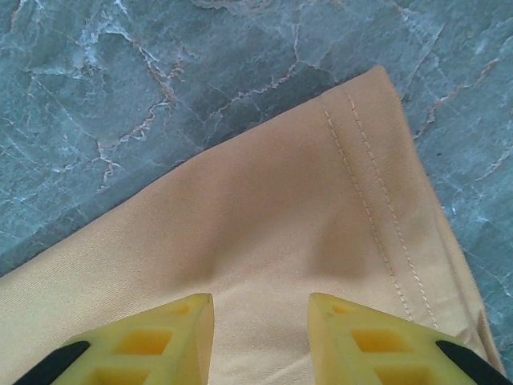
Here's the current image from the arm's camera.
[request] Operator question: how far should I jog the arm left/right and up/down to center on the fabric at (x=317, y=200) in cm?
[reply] 1.8 cm right, then 2.6 cm up
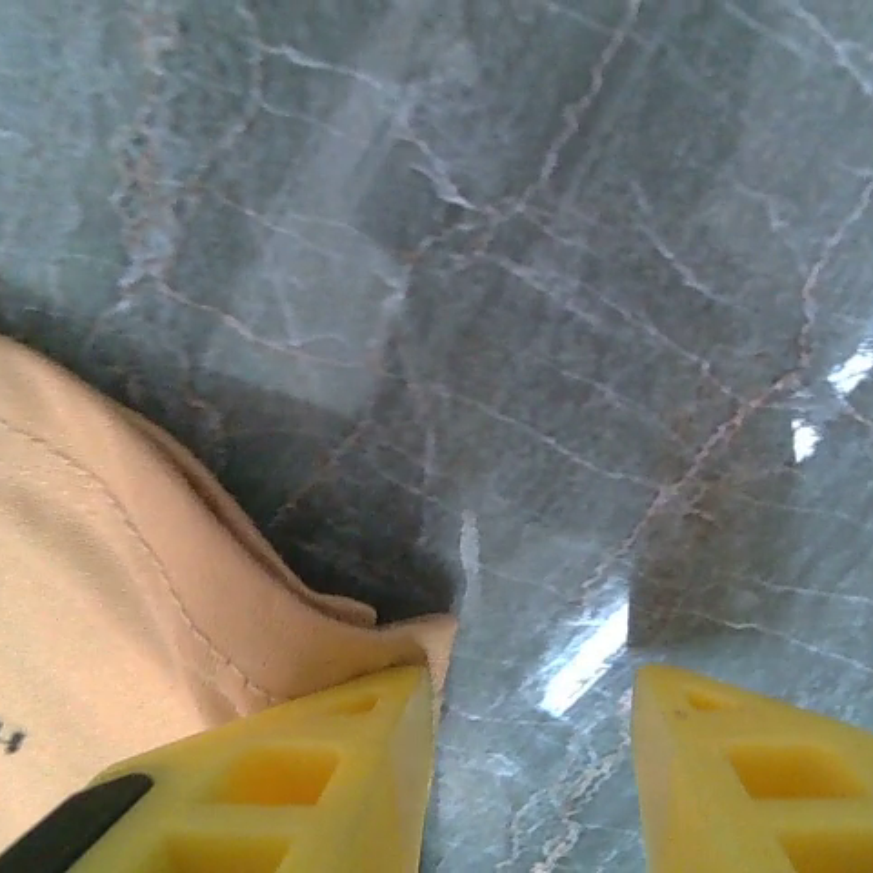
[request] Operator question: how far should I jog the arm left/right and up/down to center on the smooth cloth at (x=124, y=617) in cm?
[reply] 5.6 cm left, then 0.7 cm up
